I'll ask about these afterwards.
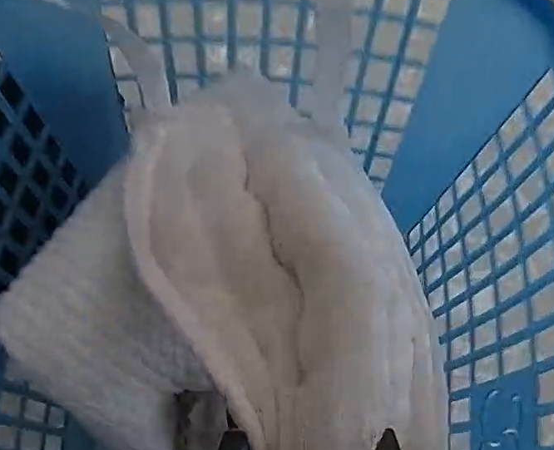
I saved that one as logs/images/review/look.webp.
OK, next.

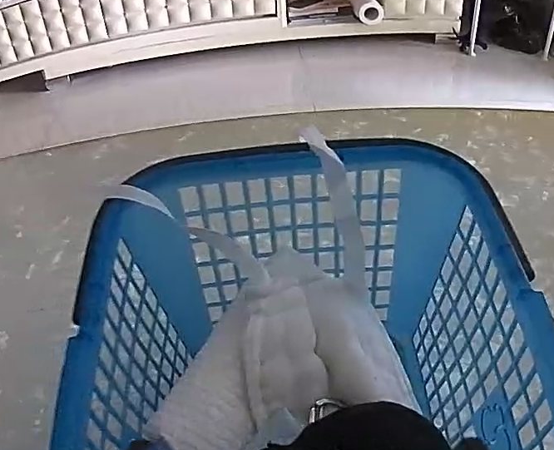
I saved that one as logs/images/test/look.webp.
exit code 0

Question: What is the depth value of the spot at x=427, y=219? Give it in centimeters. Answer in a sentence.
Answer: Along the camera's viewing axis, the spot at x=427, y=219 is 25.5 centimetres out.

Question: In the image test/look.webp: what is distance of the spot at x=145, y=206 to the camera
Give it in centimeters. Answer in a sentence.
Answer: Along the camera's viewing axis, the spot at x=145, y=206 is 25.2 centimetres out.

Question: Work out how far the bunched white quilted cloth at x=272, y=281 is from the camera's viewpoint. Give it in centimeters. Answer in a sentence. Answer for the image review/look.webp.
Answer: The bunched white quilted cloth at x=272, y=281 is at a depth of 13.5 centimetres.

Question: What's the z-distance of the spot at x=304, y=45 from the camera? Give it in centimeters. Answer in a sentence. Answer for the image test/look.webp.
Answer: Along the camera's viewing axis, the spot at x=304, y=45 is 166.9 centimetres out.

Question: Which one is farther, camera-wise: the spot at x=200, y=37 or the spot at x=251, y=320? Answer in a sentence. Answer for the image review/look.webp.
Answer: Comparing the spot at x=200, y=37 with the spot at x=251, y=320, the object at greater depth is the spot at x=200, y=37.

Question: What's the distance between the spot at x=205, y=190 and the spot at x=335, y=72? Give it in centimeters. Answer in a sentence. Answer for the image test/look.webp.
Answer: The direct distance between the spot at x=205, y=190 and the spot at x=335, y=72 works out to 135.3 centimetres.

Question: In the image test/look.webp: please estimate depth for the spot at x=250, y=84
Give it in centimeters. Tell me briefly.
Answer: The spot at x=250, y=84 is at a depth of 149.7 centimetres.

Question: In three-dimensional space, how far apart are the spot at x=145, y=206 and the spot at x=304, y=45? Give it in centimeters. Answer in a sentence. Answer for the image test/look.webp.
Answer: The estimated distance from the spot at x=304, y=45 to the spot at x=145, y=206 is 155.1 centimetres.

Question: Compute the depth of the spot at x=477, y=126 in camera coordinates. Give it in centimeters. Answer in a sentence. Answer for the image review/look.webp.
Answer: Measured from the camera, the spot at x=477, y=126 is 17.5 centimetres away.

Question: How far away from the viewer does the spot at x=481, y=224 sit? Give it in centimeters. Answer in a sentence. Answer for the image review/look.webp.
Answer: Judging by eye, the spot at x=481, y=224 is 17.2 centimetres from the camera.

